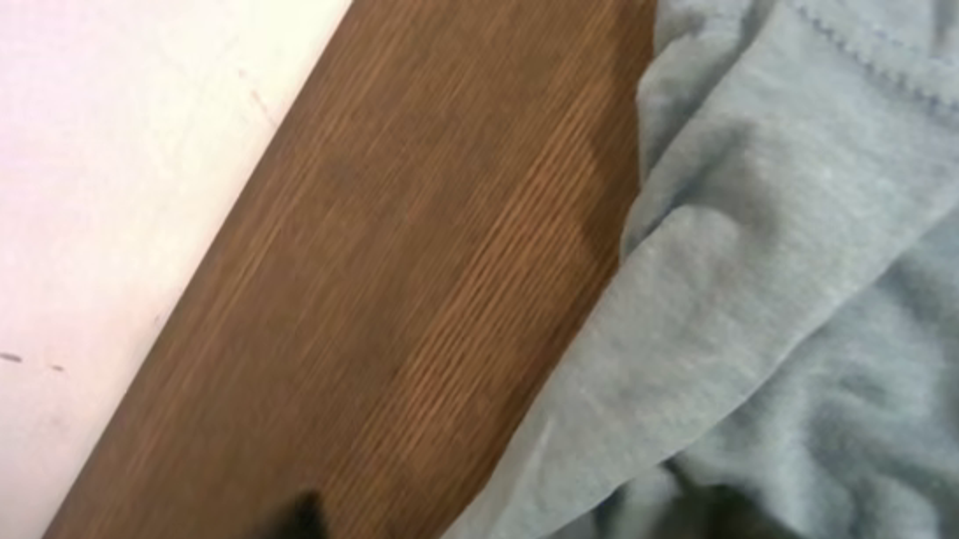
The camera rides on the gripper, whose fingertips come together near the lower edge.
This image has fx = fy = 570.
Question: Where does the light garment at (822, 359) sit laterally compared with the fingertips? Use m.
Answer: 0.052 metres to the right.

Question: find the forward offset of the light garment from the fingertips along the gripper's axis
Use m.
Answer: 0.014 metres.

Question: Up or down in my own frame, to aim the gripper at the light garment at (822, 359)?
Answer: Up.

